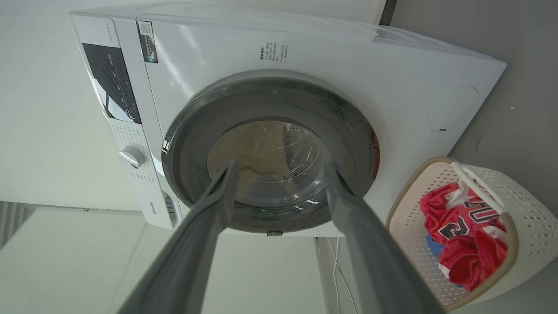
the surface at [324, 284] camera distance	129.6 cm
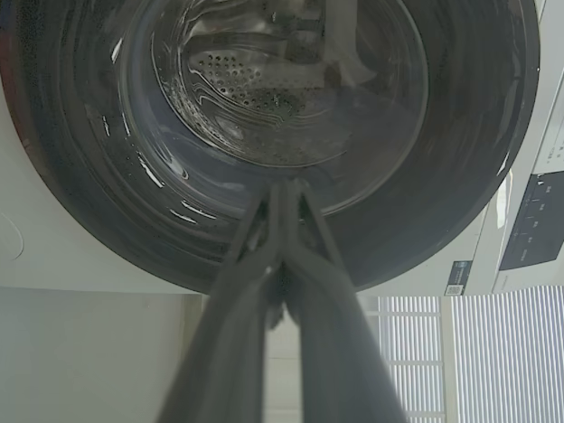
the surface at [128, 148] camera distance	46.8 cm
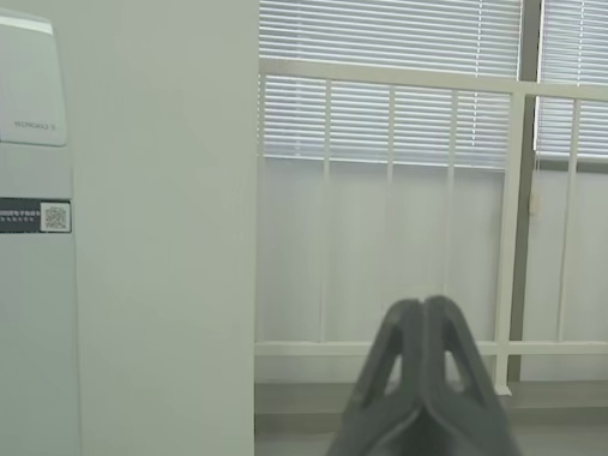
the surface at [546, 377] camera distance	189.2 cm
